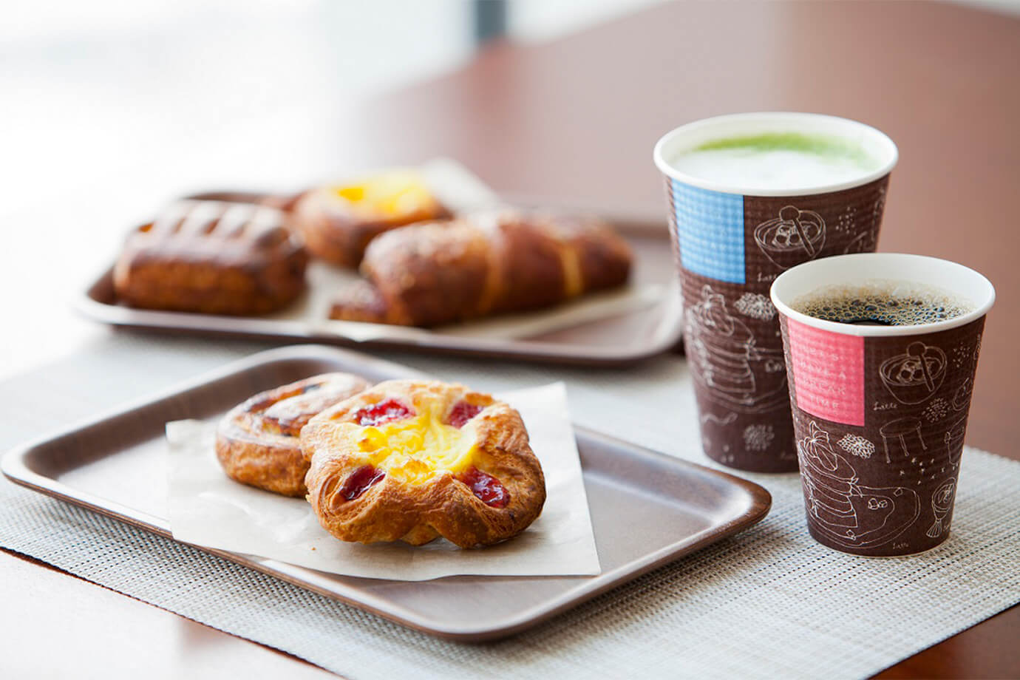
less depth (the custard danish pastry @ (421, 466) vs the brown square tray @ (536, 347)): the custard danish pastry
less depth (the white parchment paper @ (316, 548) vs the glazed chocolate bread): the white parchment paper
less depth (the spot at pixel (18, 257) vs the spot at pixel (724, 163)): the spot at pixel (724, 163)
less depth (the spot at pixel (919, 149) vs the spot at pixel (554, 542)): the spot at pixel (554, 542)
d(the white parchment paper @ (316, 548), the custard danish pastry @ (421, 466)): 5.1 centimetres
